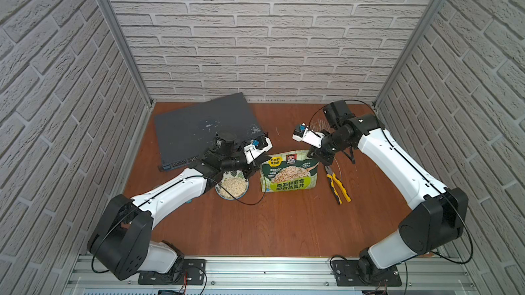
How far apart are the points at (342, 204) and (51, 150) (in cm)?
94.3
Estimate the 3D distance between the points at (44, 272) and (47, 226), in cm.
12.3
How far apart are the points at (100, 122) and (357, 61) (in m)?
1.088
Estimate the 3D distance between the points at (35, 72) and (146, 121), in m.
0.591
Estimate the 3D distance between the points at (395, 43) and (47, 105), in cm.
124.5
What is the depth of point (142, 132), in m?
1.144
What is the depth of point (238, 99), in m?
1.223
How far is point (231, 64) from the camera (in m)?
1.101
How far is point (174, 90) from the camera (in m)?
1.220
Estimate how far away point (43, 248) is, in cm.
64.4
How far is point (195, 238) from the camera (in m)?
0.824
